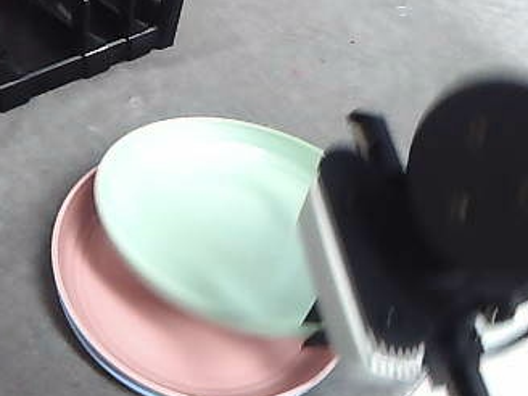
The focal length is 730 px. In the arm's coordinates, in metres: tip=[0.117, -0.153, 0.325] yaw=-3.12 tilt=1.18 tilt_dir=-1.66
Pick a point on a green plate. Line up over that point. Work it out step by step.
Green plate: at (200, 197)
Going straight down, the gripper lands: below the image
Error right in the image ≈ 0.027 m
Error up in the image ≈ 0.285 m
Image right, in the arm's axes = (cos(yaw), sin(yaw)) = (cos(-3.12), sin(-3.12)) = (-1.000, -0.022)
Image up, in the arm's axes = (-sin(yaw), cos(yaw)) = (0.022, -1.000)
Move = error right × image right + error up × image up = 0.027 × (-1.000, -0.022) + 0.285 × (0.022, -1.000) = (-0.021, -0.286) m
New position = tip + move = (0.117, -0.153) + (-0.021, -0.286) = (0.096, -0.439) m
Length of the move = √((-0.021)² + (-0.286)²) = 0.287 m
Already lined up (within 0.02 m)? 0.287 ≥ 0.02, so no
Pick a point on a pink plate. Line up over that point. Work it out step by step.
Pink plate: at (185, 358)
Going straight down, the gripper lands: below the image
Error right in the image ≈ 0.027 m
Error up in the image ≈ 0.167 m
Image right, in the arm's axes = (cos(yaw), sin(yaw)) = (cos(-3.12), sin(-3.12)) = (-1.000, -0.022)
Image up, in the arm's axes = (-sin(yaw), cos(yaw)) = (0.022, -1.000)
Move = error right × image right + error up × image up = 0.027 × (-1.000, -0.022) + 0.167 × (0.022, -1.000) = (-0.023, -0.168) m
New position = tip + move = (0.117, -0.153) + (-0.023, -0.168) = (0.094, -0.321) m
Length of the move = √((-0.023)² + (-0.168)²) = 0.170 m
Already lined up (within 0.02 m)? 0.170 ≥ 0.02, so no
